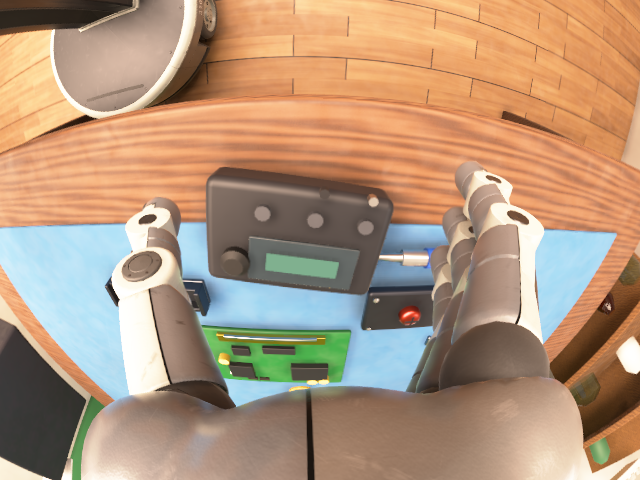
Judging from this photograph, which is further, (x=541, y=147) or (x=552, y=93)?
(x=552, y=93)

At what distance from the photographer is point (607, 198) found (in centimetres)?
32.7

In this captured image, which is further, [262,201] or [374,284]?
[374,284]

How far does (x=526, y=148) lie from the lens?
0.945ft

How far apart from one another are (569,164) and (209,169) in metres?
0.51

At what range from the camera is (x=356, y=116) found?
0.28 metres

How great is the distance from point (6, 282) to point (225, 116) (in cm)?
84.0

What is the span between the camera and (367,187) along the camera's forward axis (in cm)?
30.5

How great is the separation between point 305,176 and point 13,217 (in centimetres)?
59.6

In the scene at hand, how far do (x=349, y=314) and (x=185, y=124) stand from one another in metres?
0.36

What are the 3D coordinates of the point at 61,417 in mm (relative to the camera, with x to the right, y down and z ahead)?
(-1158, 795, 682)

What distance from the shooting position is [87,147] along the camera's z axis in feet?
0.88

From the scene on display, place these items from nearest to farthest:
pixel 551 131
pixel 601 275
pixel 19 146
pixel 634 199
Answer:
pixel 19 146 → pixel 634 199 → pixel 601 275 → pixel 551 131

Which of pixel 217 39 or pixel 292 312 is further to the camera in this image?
pixel 217 39

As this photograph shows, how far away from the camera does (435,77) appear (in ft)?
2.82

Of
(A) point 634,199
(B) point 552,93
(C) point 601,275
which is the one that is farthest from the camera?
(B) point 552,93

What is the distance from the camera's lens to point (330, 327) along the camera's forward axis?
1.519ft

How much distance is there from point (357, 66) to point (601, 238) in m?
0.89

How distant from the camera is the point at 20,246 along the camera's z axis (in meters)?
0.35

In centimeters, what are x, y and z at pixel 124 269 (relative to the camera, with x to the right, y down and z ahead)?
(-7.5, 1.1, 8.9)

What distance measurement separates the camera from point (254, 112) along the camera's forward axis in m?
0.27

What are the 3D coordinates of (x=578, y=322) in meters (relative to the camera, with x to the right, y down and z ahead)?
(0.789, 0.252, 0.570)

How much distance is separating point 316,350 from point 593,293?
2.468ft
